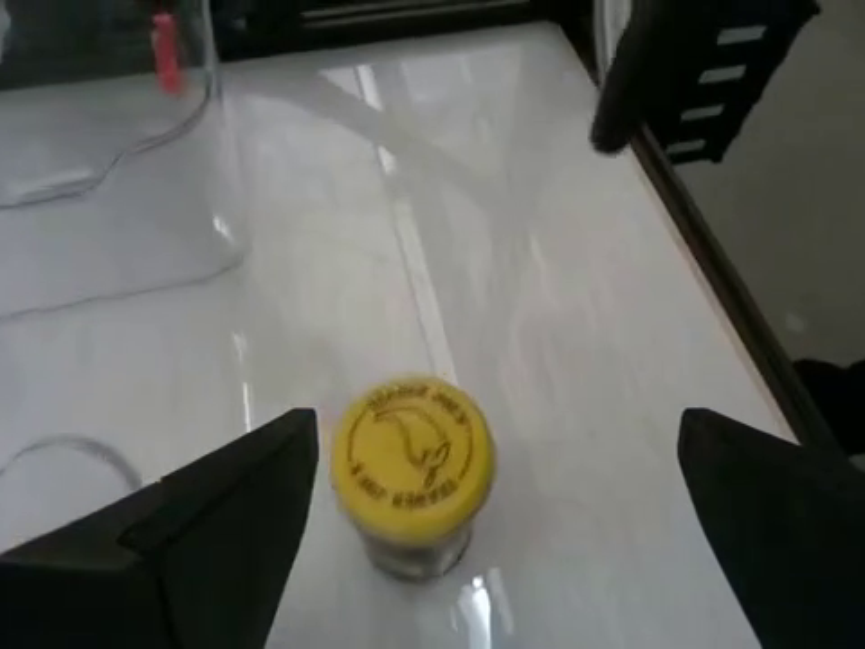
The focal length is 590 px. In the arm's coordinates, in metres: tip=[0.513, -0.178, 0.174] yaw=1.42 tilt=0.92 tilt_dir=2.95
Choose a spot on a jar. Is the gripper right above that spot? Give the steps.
Jar: at (413, 458)
Spot straight below the gripper: (473, 522)
Gap right in the picture: about -0.017 m
Gap up in the picture: about 0.017 m
Picture right, in the arm's axes = (cos(yaw), sin(yaw)) = (cos(1.42), sin(1.42)) = (0.150, 0.989)
Picture up, in the arm's axes = (-sin(yaw), cos(yaw)) = (-0.989, 0.150)
Move = gap right * picture right + gap up * picture up = -0.017 * (0.150, 0.989) + 0.017 * (-0.989, 0.150) = (-0.019, -0.014) m
New position = tip + move = (0.513, -0.178) + (-0.019, -0.014) = (0.494, -0.192) m
Length of the move = sqrt((-0.019)^2 + (-0.014)^2) = 0.024 m
Lined up (within 0.02 m)? 0.024 >= 0.02, so no
